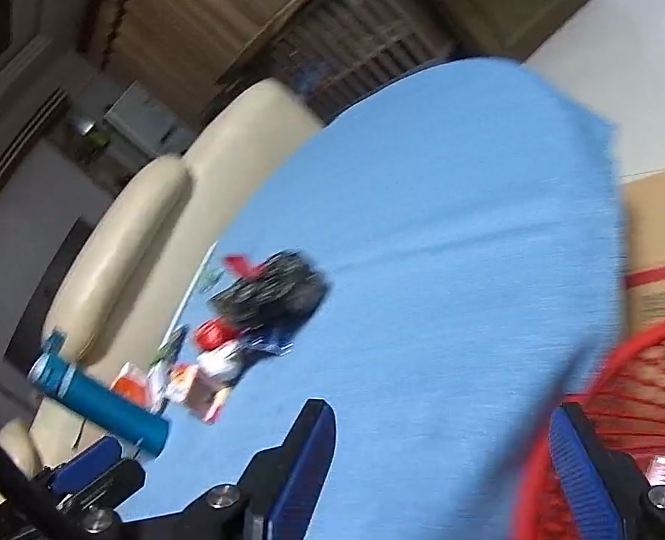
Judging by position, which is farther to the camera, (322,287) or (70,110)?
(70,110)

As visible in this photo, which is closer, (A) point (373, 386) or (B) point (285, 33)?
(A) point (373, 386)

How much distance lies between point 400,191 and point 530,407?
0.998 ft

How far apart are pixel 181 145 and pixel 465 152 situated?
4.41 metres

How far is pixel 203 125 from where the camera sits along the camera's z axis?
13.852 feet

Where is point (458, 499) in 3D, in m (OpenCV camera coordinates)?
(0.065, 0.128, 0.221)

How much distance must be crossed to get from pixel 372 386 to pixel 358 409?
20 mm

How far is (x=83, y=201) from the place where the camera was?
399.8cm

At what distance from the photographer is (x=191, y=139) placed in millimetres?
4385

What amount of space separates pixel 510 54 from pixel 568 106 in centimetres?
174.1

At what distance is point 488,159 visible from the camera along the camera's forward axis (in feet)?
1.27

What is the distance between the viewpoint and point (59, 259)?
3792mm

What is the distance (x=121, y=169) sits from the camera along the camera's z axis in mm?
4247

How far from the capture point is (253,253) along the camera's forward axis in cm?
75.1

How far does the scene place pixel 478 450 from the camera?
0.741 feet

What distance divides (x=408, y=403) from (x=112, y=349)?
0.83 metres

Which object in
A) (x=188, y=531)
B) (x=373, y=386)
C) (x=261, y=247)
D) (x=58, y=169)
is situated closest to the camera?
(x=188, y=531)

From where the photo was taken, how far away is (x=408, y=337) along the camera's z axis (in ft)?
1.07

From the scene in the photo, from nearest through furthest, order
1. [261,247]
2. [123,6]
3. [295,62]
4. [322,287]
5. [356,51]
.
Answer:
[322,287] < [261,247] < [356,51] < [295,62] < [123,6]

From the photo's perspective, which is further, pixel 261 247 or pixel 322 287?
pixel 261 247

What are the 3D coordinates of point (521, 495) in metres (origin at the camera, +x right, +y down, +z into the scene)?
(0.105, 0.133, 0.224)

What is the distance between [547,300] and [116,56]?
192.64 inches

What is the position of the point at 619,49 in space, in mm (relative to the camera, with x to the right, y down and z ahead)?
(1054, -888, 1342)
